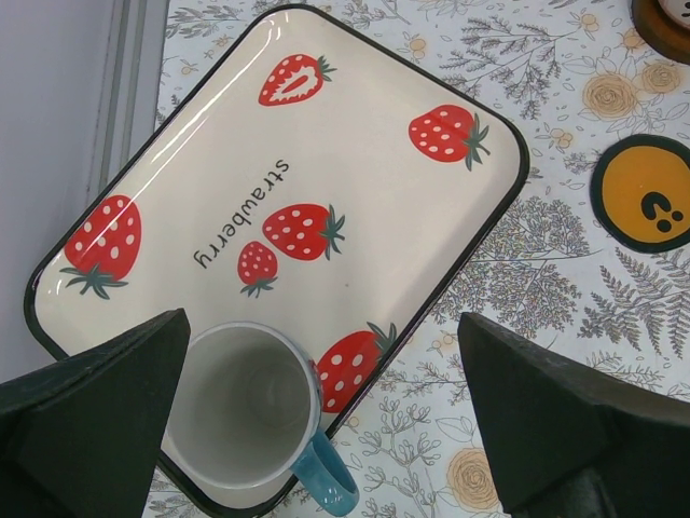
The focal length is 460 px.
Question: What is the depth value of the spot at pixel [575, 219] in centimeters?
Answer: 34.6

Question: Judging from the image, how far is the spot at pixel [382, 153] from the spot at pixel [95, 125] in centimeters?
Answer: 28.8

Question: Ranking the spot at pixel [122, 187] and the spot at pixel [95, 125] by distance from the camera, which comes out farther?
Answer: spot at pixel [95, 125]

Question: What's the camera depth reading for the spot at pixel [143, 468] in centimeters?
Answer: 11.2

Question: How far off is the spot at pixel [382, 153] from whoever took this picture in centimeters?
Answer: 37.1

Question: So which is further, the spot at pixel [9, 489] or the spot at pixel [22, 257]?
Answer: spot at pixel [22, 257]

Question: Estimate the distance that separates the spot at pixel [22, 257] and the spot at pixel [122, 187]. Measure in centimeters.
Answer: 9.6

